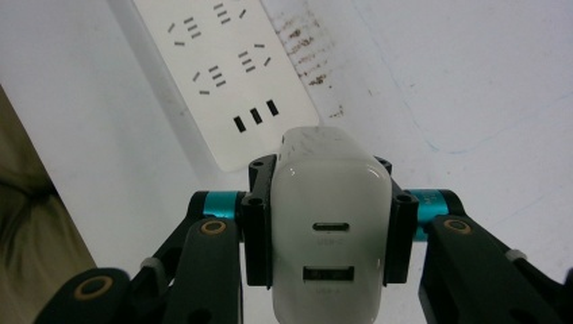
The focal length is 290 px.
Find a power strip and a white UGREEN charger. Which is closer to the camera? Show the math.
Power strip: pixel (226, 58), depth ≈ 22.3 cm
White UGREEN charger: pixel (331, 191), depth ≈ 7.2 cm
Compare the depths: 7.2 < 22.3
Answer: white UGREEN charger
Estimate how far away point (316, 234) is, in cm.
7.4
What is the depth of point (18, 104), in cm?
24.2
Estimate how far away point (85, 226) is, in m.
0.243
